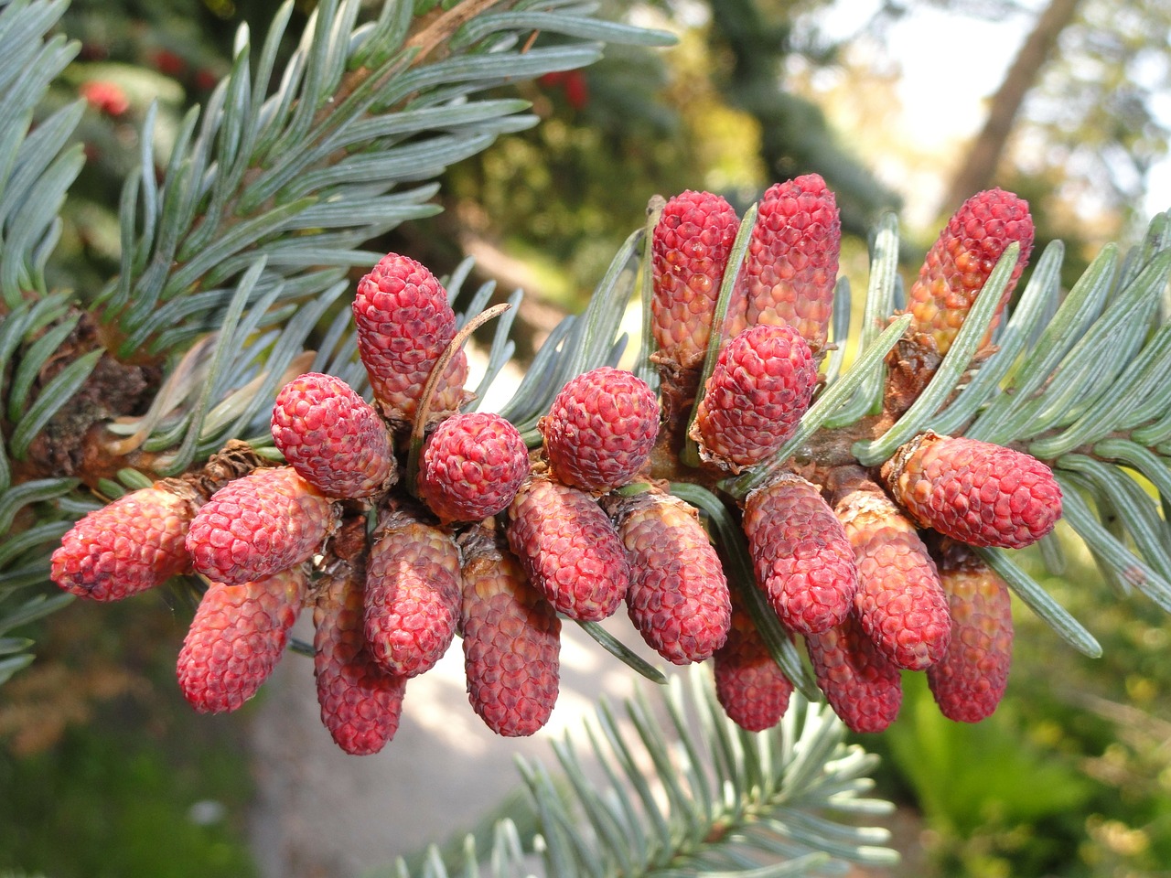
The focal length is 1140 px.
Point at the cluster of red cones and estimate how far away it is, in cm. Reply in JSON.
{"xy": [594, 506], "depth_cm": 7.3}
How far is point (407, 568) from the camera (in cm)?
7.1
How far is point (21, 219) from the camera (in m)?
0.095
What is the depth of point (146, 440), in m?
0.089
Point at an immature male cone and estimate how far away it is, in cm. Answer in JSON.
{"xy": [507, 640], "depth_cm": 7.3}
